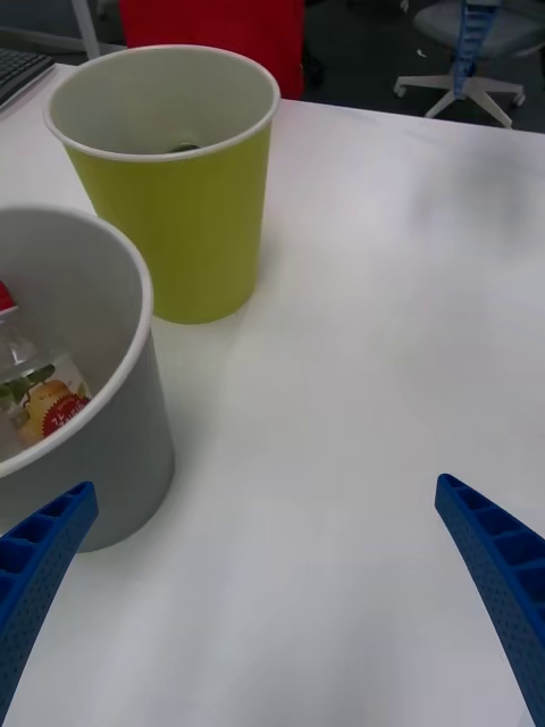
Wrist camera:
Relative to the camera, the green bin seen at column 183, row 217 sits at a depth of 39.5 centimeters.
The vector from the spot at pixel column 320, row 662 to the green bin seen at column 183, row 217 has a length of 38.6 centimeters.
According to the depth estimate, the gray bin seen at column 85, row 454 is 24.4 centimeters from the camera.
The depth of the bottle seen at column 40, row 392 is 32.6 centimeters.
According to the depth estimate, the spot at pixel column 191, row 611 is 36.9 centimeters from the camera.
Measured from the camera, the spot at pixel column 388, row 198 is 67.3 centimeters away.
